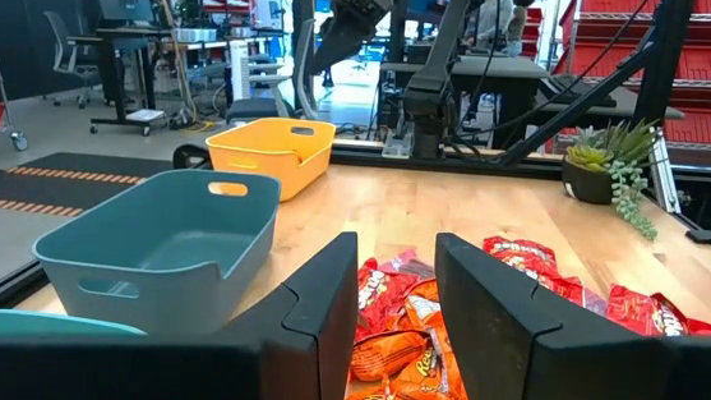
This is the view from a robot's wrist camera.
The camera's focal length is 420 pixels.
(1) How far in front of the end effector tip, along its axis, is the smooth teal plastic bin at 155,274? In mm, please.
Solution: around 141 mm
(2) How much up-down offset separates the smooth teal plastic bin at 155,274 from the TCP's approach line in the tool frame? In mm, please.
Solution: down: 100 mm
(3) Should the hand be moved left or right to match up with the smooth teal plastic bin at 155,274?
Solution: left
